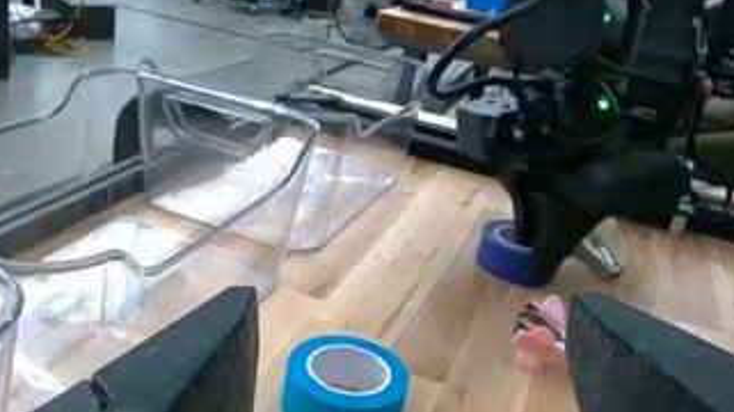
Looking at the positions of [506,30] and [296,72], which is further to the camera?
[296,72]

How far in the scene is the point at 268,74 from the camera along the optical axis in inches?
164.02

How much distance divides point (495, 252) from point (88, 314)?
29.5 cm

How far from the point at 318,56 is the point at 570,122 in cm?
380.6

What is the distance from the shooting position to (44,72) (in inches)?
154.88

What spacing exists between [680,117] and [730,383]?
65.4cm

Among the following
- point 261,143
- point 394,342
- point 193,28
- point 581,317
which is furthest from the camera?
point 193,28

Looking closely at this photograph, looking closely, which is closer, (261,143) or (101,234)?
(101,234)

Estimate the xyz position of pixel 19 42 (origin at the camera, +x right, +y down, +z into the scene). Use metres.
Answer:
(-1.971, -0.927, 4.141)

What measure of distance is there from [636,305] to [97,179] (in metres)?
0.411

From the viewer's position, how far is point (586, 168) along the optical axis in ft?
1.557

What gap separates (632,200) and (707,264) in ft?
0.802

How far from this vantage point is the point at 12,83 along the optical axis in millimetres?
3650

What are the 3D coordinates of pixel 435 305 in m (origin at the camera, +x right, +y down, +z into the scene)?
(0.046, 0.066, 0.497)

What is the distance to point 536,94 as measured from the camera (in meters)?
0.492

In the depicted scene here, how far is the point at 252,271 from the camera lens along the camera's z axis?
0.495 m

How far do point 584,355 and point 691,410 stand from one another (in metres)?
0.026

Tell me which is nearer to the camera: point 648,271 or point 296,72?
point 648,271

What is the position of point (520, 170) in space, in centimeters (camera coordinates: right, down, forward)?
(10.6, -2.5, 51.6)

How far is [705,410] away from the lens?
2.88 inches

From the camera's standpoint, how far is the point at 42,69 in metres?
3.969

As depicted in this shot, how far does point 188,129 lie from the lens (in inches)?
23.65

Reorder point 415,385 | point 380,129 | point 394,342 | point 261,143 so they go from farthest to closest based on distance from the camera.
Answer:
point 380,129
point 261,143
point 394,342
point 415,385
